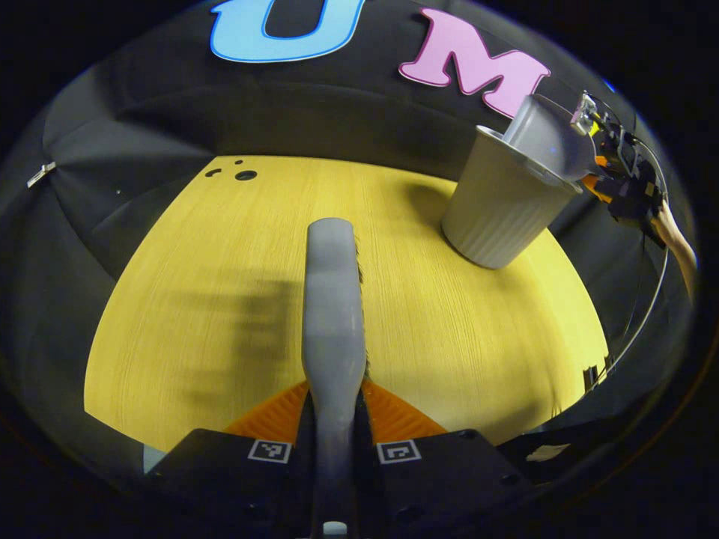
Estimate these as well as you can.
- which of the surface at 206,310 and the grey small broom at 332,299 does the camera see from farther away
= surface at 206,310
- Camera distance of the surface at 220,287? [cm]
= 29.5
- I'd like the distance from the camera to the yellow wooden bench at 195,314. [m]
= 0.258
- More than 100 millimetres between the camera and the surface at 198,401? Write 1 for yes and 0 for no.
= 1
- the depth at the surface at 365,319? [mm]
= 317
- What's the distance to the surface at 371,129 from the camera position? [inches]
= 20.1
